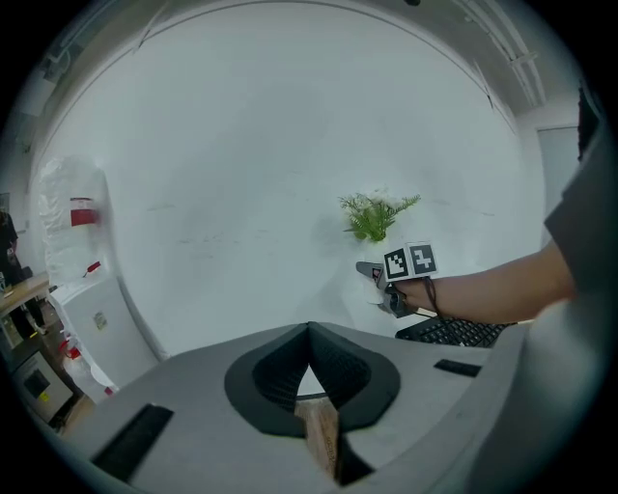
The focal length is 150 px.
Can you tell how far the point at (250, 161) is from the camera? Use a full sentence.
The depth at the point at (250, 161) is 37.2 cm.

The point at (369, 124) — depth? Use a full sentence.
In camera coordinates, the point at (369, 124) has a depth of 38.2 cm.

The point at (256, 148) is less than 70 cm from camera, true?
yes

